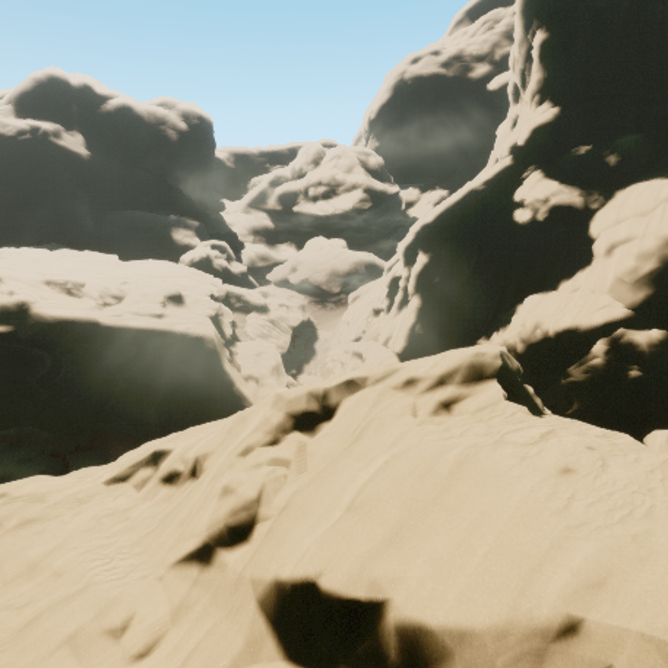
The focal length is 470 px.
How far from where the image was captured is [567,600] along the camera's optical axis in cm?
583

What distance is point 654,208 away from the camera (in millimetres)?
27865

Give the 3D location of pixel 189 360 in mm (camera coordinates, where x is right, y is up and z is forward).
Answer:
(-11693, -2060, 37077)

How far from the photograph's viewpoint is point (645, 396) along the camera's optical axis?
26249mm

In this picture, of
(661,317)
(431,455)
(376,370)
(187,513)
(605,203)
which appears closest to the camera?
(431,455)

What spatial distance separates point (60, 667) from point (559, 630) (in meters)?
8.51

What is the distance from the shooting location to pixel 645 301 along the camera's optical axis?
26702mm

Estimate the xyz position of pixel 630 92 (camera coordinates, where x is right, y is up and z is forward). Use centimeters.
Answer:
(2157, 1768, 3471)

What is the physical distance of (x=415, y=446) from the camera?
9.46 metres

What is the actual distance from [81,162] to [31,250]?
23.1 metres

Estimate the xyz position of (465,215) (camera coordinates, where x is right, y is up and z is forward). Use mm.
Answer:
(10272, 9397, 37145)

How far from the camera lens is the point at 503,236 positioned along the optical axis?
3574cm

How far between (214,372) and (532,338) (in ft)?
77.8

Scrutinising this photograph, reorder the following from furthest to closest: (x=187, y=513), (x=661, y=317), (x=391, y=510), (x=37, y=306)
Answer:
(x=37, y=306) > (x=661, y=317) > (x=187, y=513) > (x=391, y=510)

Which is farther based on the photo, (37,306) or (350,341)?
(350,341)

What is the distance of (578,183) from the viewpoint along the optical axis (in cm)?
3277

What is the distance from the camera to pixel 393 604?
681 cm

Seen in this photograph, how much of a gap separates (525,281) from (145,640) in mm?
32719

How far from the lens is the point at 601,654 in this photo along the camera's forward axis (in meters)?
5.44

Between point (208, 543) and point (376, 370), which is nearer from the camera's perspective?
point (208, 543)

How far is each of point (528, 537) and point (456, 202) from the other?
1331 inches

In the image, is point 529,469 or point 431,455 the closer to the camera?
point 529,469

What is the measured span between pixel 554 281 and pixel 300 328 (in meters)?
31.5
